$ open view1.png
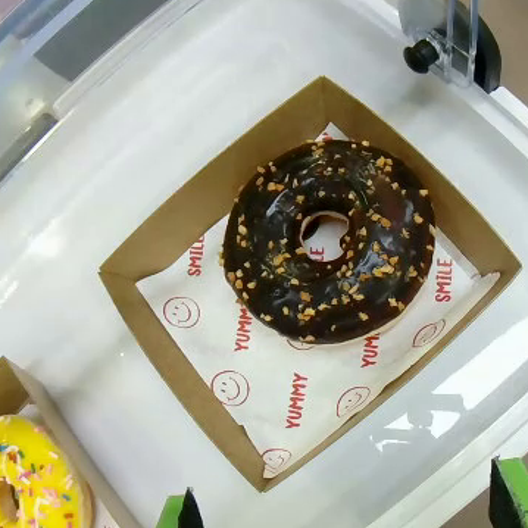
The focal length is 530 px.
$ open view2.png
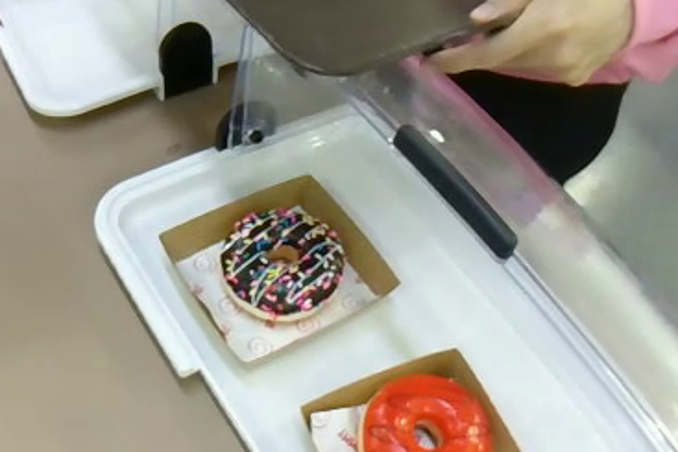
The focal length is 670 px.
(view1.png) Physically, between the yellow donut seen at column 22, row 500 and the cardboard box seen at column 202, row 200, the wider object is the cardboard box.
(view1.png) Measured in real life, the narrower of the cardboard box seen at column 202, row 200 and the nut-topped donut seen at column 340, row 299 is the nut-topped donut.
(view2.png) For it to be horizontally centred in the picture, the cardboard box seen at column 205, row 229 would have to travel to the right.
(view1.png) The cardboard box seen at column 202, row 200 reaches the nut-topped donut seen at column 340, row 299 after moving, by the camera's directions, 6.5 centimeters to the right, 4.9 centimeters down and 3.6 centimeters back.
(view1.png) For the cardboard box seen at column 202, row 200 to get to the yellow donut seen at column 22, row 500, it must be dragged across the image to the left.
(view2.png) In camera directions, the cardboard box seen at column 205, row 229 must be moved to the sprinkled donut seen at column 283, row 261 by 6.2 centimeters to the right, 2.7 centimeters down and 2.2 centimeters back.
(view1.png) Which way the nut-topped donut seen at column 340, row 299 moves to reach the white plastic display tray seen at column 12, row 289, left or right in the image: left.
